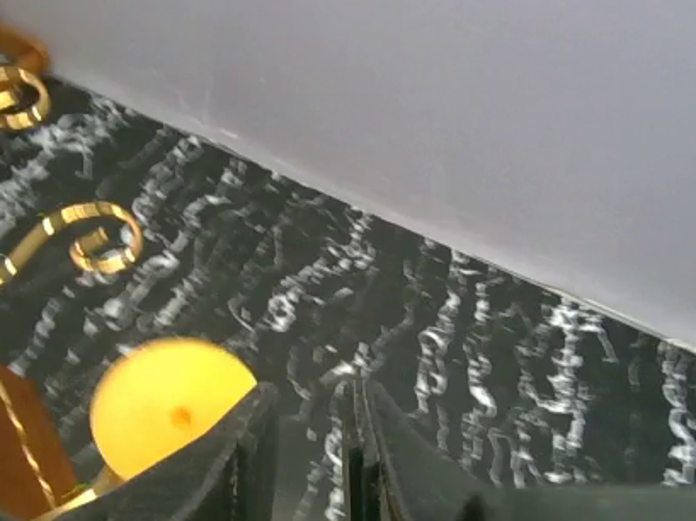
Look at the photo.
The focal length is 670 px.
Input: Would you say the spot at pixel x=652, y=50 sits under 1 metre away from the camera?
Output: Yep
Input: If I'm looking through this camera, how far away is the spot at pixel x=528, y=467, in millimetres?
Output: 618 millimetres
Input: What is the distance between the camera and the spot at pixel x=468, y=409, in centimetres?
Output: 64.4 centimetres
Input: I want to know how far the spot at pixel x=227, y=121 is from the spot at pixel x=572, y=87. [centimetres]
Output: 38.6 centimetres
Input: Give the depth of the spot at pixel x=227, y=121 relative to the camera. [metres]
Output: 0.798 metres
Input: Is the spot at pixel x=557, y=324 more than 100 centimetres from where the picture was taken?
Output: Nope
